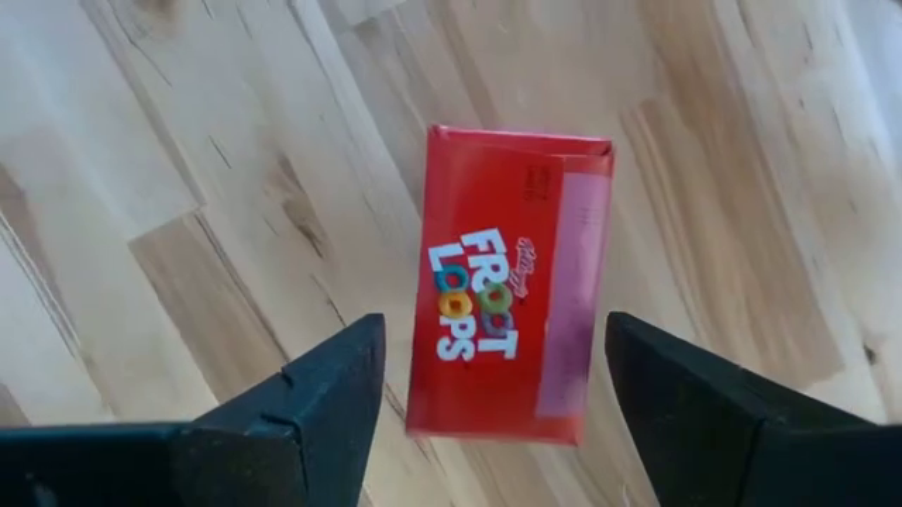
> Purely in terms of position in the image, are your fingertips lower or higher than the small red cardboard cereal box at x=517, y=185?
lower
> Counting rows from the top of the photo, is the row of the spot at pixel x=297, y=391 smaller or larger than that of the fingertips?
larger
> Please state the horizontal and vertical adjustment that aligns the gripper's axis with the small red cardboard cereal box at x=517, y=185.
right 0.1 inches and up 1.3 inches
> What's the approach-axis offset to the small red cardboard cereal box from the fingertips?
~0.4 inches
